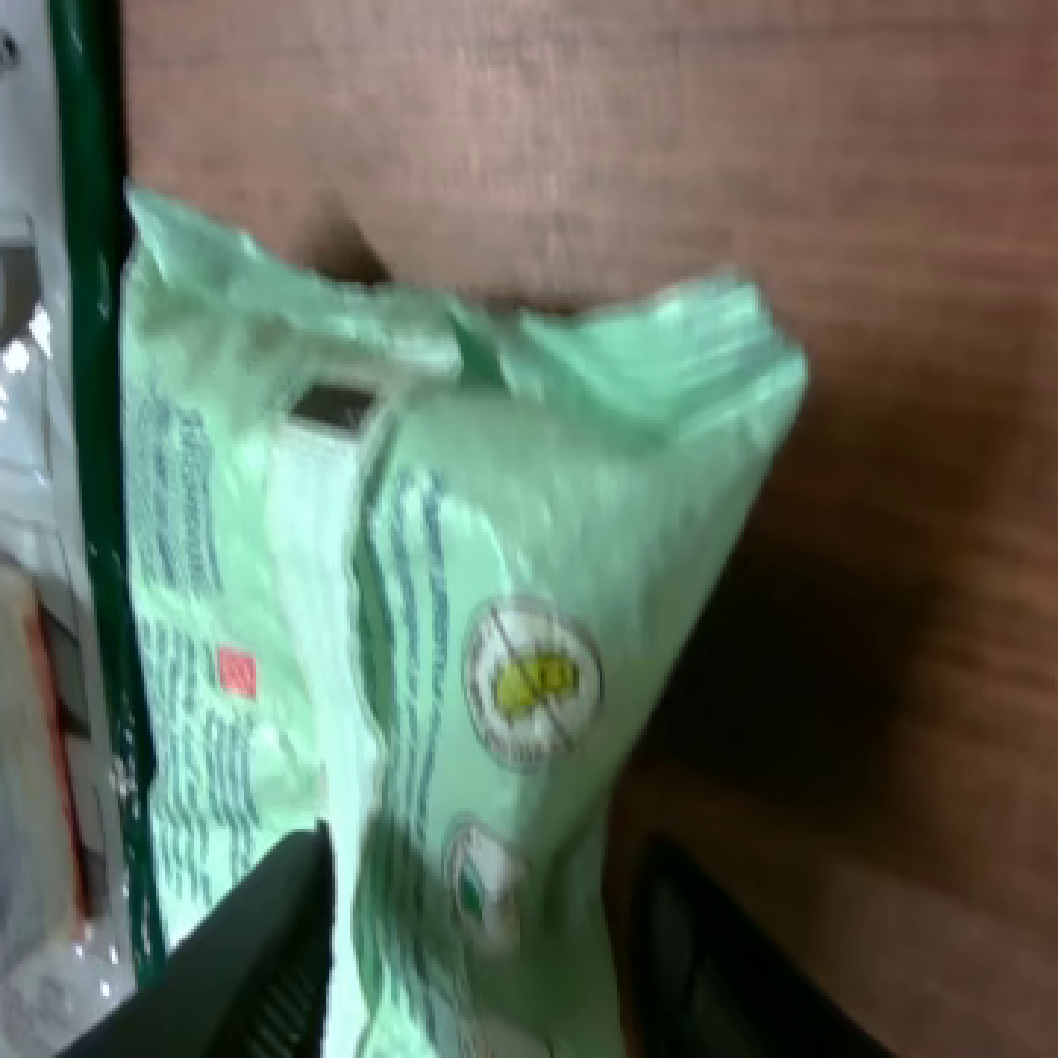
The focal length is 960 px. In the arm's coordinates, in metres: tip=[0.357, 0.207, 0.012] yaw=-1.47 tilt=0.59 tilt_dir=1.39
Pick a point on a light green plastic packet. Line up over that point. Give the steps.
Light green plastic packet: at (330, 518)
Going straight down, the gripper lands at: (480, 875)
Error right in the image ≈ -0.016 m
Error up in the image ≈ 0.035 m
Image right, in the arm's axes = (cos(yaw), sin(yaw)) = (cos(-1.47), sin(-1.47)) = (0.101, -0.995)
Image up, in the arm's axes = (-sin(yaw), cos(yaw)) = (0.995, 0.101)
Move = error right * image right + error up * image up = -0.016 * (0.101, -0.995) + 0.035 * (0.995, 0.101) = (0.033, 0.019) m
Target = tip + move = (0.357, 0.207) + (0.033, 0.019) = (0.390, 0.226) m
Length of the move = sqrt(0.033^2 + 0.019^2) = 0.038 m
Lined up already (within 0.02 m)? 0.038 >= 0.02, so no
